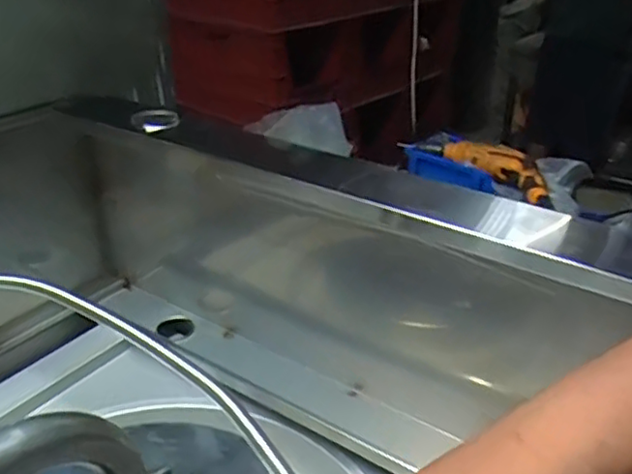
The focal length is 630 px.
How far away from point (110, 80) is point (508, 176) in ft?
4.791

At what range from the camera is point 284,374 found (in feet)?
2.568

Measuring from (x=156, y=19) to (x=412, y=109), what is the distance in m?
0.937

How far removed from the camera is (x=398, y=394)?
72.7 centimetres

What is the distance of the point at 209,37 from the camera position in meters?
2.032

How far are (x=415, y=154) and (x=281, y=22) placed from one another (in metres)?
0.752

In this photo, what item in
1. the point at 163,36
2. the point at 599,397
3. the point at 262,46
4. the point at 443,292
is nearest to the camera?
the point at 599,397

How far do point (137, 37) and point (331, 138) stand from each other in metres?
1.244

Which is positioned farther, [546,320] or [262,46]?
[262,46]

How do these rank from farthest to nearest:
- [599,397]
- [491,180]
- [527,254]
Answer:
1. [491,180]
2. [527,254]
3. [599,397]

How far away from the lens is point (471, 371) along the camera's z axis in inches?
29.28

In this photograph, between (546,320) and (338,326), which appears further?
(338,326)

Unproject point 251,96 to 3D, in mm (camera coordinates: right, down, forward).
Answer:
(-211, -459, 2065)

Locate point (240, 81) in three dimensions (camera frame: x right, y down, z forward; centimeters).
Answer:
(-24.5, -50.5, 206.0)

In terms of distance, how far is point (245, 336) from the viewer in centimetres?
82.4

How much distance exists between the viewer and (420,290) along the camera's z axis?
0.809 meters

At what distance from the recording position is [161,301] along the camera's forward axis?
87.6 cm

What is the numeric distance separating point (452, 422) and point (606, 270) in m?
0.310

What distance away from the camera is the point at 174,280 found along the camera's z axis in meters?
0.929

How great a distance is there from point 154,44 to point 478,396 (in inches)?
71.78

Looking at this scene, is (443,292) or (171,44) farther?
(171,44)

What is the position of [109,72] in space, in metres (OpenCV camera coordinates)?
(-0.708, -0.567, 2.177)

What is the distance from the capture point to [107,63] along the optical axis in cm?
216.9
